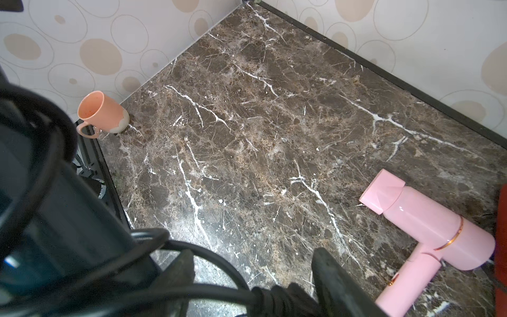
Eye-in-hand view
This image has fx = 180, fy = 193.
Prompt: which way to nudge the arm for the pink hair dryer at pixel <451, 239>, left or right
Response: Right, as far as I can tell.

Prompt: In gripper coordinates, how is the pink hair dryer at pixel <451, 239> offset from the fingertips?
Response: You'd move 29.1 cm right, 12.9 cm down and 12.2 cm forward.

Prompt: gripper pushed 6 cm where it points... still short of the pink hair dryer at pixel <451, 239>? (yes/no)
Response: Yes.

